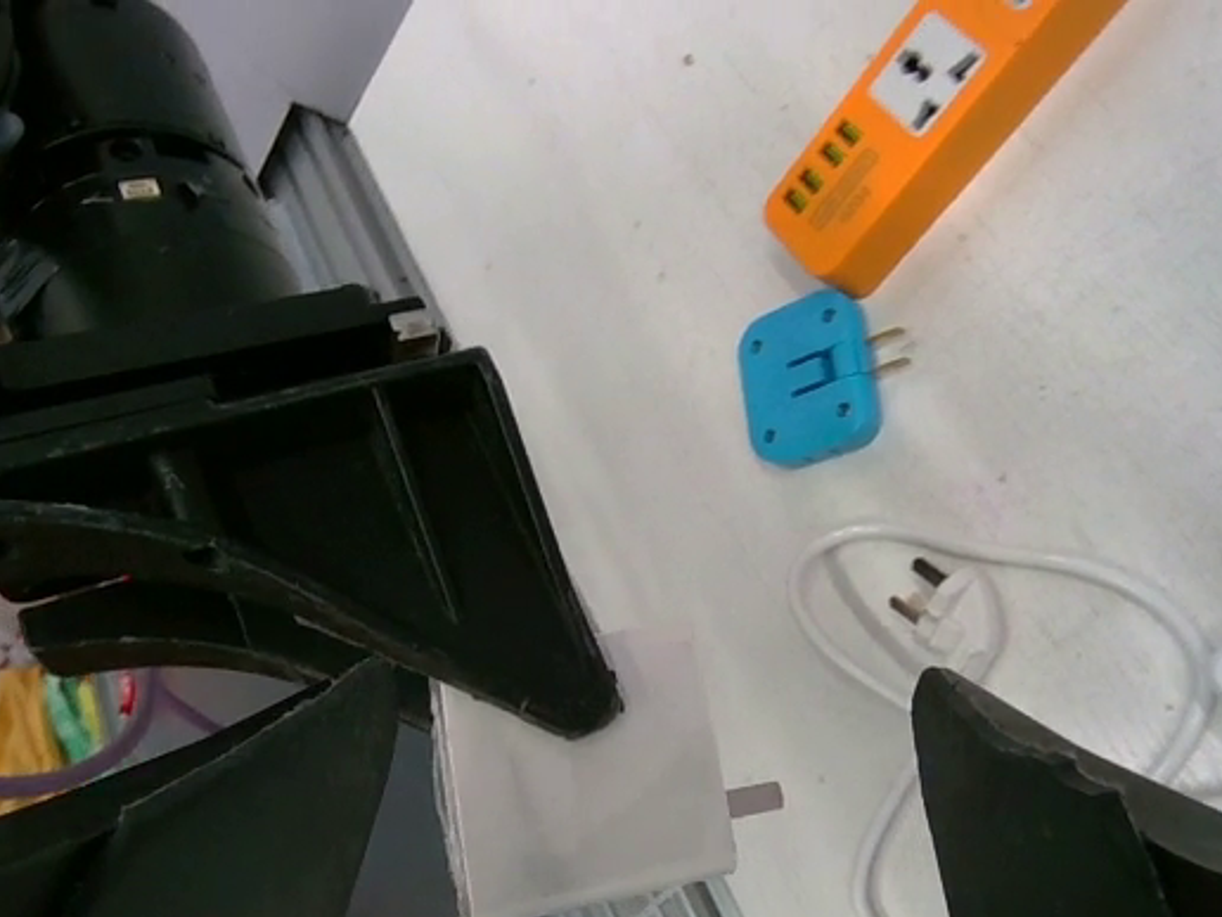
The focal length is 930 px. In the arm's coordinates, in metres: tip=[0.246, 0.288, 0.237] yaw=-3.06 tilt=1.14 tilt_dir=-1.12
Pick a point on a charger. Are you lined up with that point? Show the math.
Charger: pixel (586, 794)
Spot straight below the gripper: (1071, 694)
Error right in the picture ≈ -0.036 m
Error up in the picture ≈ -0.021 m
Picture right, in the arm's axes = (cos(yaw), sin(yaw)) = (cos(-3.06), sin(-3.06)) = (-0.997, -0.082)
Picture up, in the arm's axes = (-sin(yaw), cos(yaw)) = (0.082, -0.997)
Move = error right · picture right + error up · picture up = -0.036 · (-0.997, -0.082) + (-0.021) · (0.082, -0.997) = (0.034, 0.024) m
Goal = tip + move = (0.246, 0.288) + (0.034, 0.024) = (0.280, 0.312) m
Distance to move = √(0.034² + 0.024²) = 0.042 m
Lined up (within 0.02 m)? 0.042 ≥ 0.02, so no
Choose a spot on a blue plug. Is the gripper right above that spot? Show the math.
Blue plug: pixel (815, 380)
Spot straight below the gripper: (1071, 694)
Error right in the picture ≈ -0.088 m
Error up in the picture ≈ 0.126 m
Picture right, in the arm's axes = (cos(yaw), sin(yaw)) = (cos(-3.06), sin(-3.06)) = (-0.997, -0.082)
Picture up, in the arm's axes = (-sin(yaw), cos(yaw)) = (0.082, -0.997)
Move = error right · picture right + error up · picture up = -0.088 · (-0.997, -0.082) + 0.126 · (0.082, -0.997) = (0.098, -0.118) m
Goal = tip + move = (0.246, 0.288) + (0.098, -0.118) = (0.344, 0.170) m
Distance to move = √(0.098² + (-0.118)²) = 0.153 m
Lined up (within 0.02 m)? 0.153 ≥ 0.02, so no
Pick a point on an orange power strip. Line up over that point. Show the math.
Orange power strip: pixel (929, 95)
Spot straight below the gripper: (1071, 694)
Error right in the picture ≈ -0.027 m
Error up in the picture ≈ 0.213 m
Picture right, in the arm's axes = (cos(yaw), sin(yaw)) = (cos(-3.06), sin(-3.06)) = (-0.997, -0.082)
Picture up, in the arm's axes = (-sin(yaw), cos(yaw)) = (0.082, -0.997)
Move = error right · picture right + error up · picture up = -0.027 · (-0.997, -0.082) + 0.213 · (0.082, -0.997) = (0.044, -0.210) m
Goal = tip + move = (0.246, 0.288) + (0.044, -0.210) = (0.290, 0.078) m
Distance to move = √(0.044² + (-0.210)²) = 0.215 m
Lined up before the move (within 0.02 m)? 0.215 ≥ 0.02, so no
